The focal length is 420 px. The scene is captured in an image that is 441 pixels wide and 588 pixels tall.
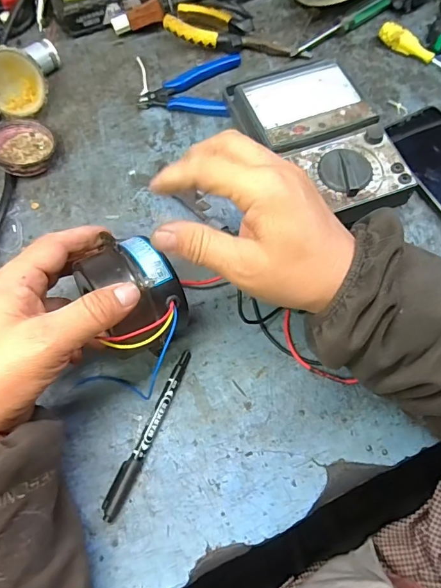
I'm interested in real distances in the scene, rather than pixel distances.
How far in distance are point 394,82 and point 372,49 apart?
0.054 meters

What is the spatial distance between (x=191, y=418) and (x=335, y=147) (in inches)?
10.75

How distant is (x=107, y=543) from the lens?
29.7 cm

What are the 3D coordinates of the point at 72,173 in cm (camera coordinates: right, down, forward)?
(-15.2, -12.3, 43.6)

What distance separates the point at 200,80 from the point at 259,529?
45.6cm

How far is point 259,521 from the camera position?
296mm

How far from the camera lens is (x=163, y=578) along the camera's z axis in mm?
286

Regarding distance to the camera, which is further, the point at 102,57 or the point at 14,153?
the point at 102,57

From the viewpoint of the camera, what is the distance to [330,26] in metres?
0.505

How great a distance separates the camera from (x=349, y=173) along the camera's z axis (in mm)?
357

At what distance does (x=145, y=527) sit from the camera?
0.984 feet

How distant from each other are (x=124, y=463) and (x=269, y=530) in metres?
0.118

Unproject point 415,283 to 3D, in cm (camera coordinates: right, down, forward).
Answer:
(12.2, -0.6, 25.8)

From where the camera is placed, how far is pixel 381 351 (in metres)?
0.261

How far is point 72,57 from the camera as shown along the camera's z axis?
50.1 cm

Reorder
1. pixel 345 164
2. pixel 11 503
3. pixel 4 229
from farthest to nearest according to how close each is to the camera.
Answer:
pixel 4 229
pixel 345 164
pixel 11 503

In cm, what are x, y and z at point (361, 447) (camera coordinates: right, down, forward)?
(11.1, 12.1, 32.0)

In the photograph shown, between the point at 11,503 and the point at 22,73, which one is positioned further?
the point at 22,73

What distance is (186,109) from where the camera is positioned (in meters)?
0.461

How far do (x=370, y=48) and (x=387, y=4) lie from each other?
0.229 ft

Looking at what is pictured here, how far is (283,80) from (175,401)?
0.329 metres

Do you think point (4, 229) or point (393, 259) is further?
point (4, 229)

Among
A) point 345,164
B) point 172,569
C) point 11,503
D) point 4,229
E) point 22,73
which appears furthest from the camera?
point 22,73
